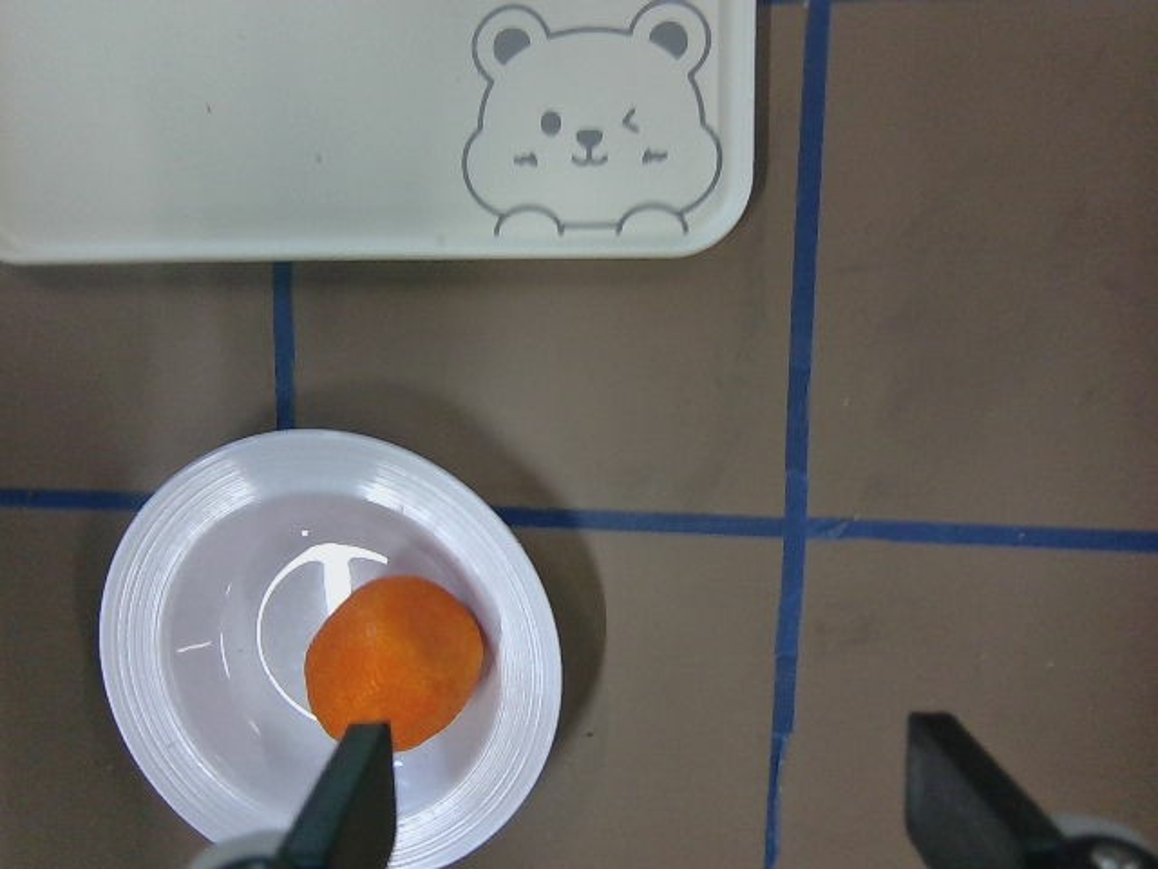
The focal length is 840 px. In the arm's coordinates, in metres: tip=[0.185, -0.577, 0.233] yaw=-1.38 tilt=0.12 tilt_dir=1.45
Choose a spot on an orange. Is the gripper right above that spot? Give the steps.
Orange: at (395, 656)
Going straight down, the gripper lands at: (668, 517)
Error right in the picture ≈ -0.116 m
Error up in the picture ≈ -0.049 m
Picture right, in the arm's axes = (cos(yaw), sin(yaw)) = (cos(-1.38), sin(-1.38)) = (0.190, -0.982)
Picture up, in the arm's axes = (-sin(yaw), cos(yaw)) = (0.982, 0.190)
Move = error right × picture right + error up × picture up = -0.116 × (0.190, -0.982) + (-0.049) × (0.982, 0.190) = (-0.070, 0.105) m
Goal = tip + move = (0.185, -0.577) + (-0.070, 0.105) = (0.115, -0.472) m
Length of the move = √((-0.070)² + 0.105²) = 0.126 m
Lined up (within 0.02 m)? 0.126 ≥ 0.02, so no
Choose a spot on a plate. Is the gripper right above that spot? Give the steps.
Plate: at (236, 562)
Going straight down, the gripper lands at: (668, 517)
Error right in the picture ≈ -0.209 m
Error up in the picture ≈ -0.018 m
Picture right, in the arm's axes = (cos(yaw), sin(yaw)) = (cos(-1.38), sin(-1.38)) = (0.190, -0.982)
Picture up, in the arm's axes = (-sin(yaw), cos(yaw)) = (0.982, 0.190)
Move = error right × picture right + error up × picture up = -0.209 × (0.190, -0.982) + (-0.018) × (0.982, 0.190) = (-0.057, 0.202) m
Goal = tip + move = (0.185, -0.577) + (-0.057, 0.202) = (0.128, -0.375) m
Length of the move = √((-0.057)² + 0.202²) = 0.210 m
Lined up (within 0.02 m)? 0.210 ≥ 0.02, so no
